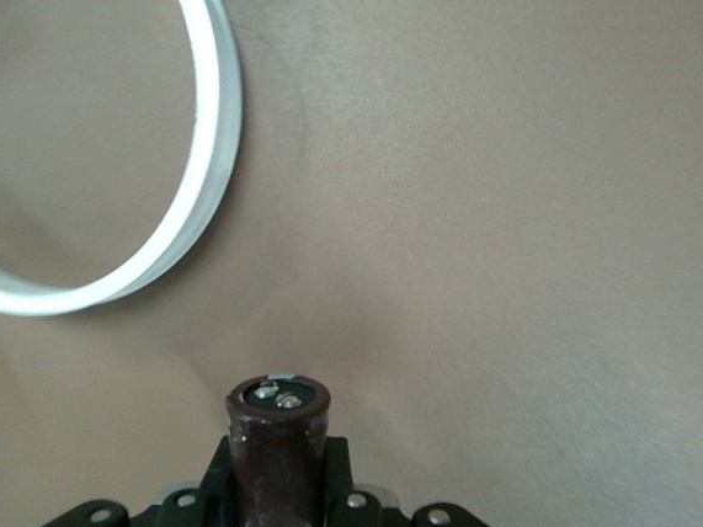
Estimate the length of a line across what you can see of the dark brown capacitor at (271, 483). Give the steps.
True span ~ 2.4 cm
Edge pixels: (238, 483), (323, 483)
Apparent span = 323 - 238 = 85 px
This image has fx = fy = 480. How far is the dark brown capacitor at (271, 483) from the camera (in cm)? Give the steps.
Depth = focal length * true span / apparent span = 480 * 2.4 / 85 = 13.6 cm
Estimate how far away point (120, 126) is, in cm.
19.0
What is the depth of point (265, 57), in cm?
17.6
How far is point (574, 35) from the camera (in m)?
0.16
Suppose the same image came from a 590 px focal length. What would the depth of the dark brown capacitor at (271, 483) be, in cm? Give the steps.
Depth = focal length * true span / apparent span = 590 * 2.4 / 85 = 16.7 cm
